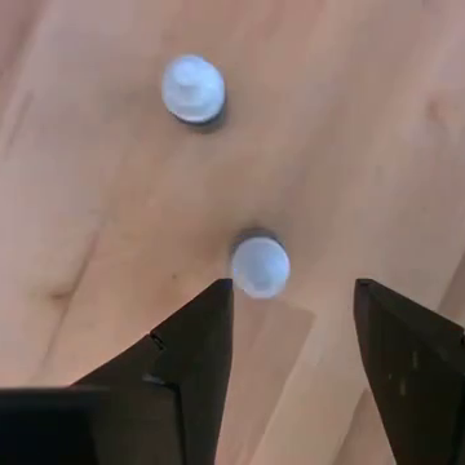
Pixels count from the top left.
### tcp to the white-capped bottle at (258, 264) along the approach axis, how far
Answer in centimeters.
2 cm

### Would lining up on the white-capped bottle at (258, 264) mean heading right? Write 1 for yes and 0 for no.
0

